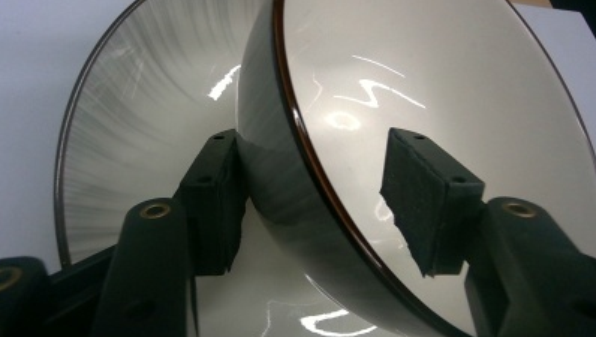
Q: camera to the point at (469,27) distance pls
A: 11.7 cm or so.
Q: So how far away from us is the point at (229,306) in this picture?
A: Estimated at 10.2 cm.
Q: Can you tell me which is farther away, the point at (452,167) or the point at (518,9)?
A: The point at (518,9) is more distant.
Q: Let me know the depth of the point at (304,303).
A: Looks like 11.7 cm.
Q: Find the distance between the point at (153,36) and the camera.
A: 10.0 cm from the camera.
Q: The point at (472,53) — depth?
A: The camera is 12.1 cm from the point at (472,53).
